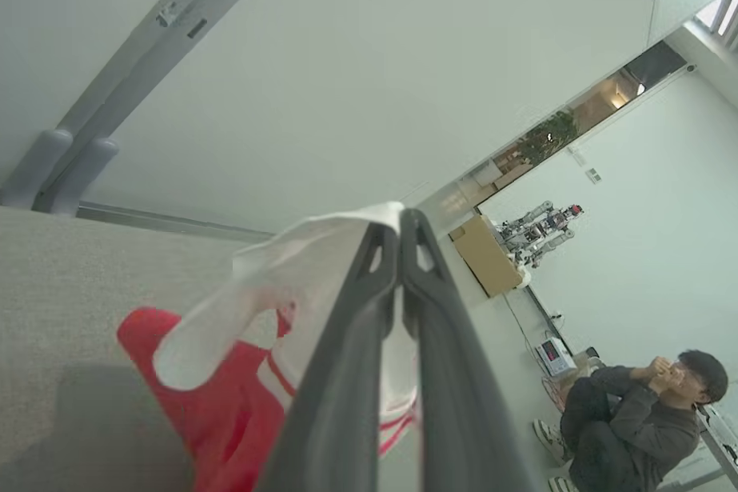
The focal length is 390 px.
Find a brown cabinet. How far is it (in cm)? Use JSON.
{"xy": [486, 255], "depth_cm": 300.1}
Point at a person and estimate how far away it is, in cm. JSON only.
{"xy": [626, 421], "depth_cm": 162.5}
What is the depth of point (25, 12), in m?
0.414
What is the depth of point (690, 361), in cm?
160.9
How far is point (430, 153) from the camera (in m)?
1.107
